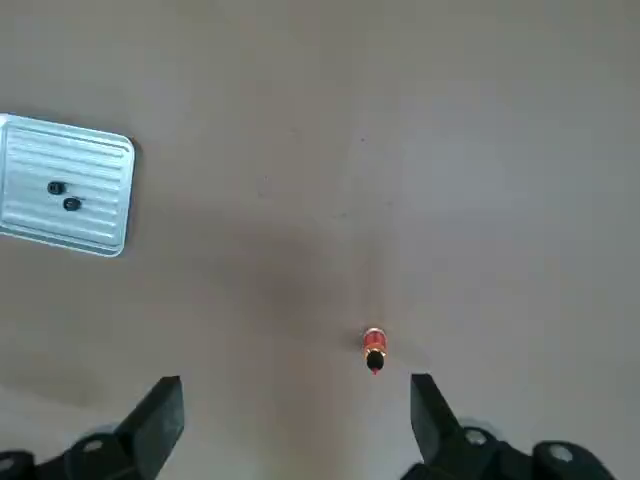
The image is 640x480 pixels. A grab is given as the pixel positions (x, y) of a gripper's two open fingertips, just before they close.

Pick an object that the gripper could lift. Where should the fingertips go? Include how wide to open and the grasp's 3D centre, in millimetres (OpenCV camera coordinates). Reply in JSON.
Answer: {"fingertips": [[359, 351], [391, 352]], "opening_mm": 44, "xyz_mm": [75, 155, 543]}

